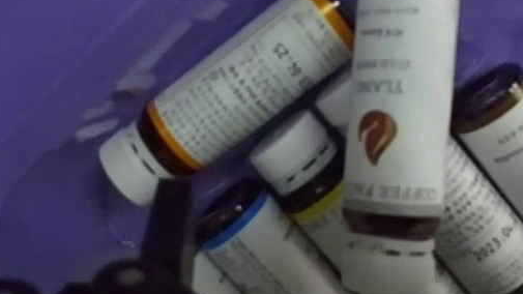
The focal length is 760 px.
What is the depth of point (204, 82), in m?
0.198
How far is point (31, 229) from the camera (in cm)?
23.3
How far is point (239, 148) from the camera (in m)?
0.218
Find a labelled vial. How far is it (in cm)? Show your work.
Location: (289, 49)
Opposite edges: (115, 185), (340, 8)
Span in pixels = sqrt((340 - 115)**2 + (185 - 8)**2) = 286 px
Actual span ~ 7.6 cm
Distance = focal length * actual span / span in pixels = 760 * 7.6 / 286 = 20.2 cm
